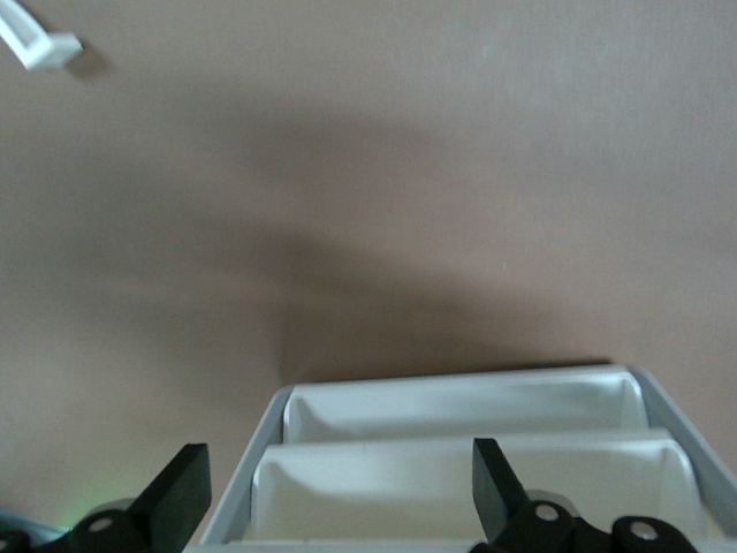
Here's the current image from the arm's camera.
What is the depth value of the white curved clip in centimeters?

25.8 cm.

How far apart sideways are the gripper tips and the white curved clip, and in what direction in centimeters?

Left: 18.3 cm.

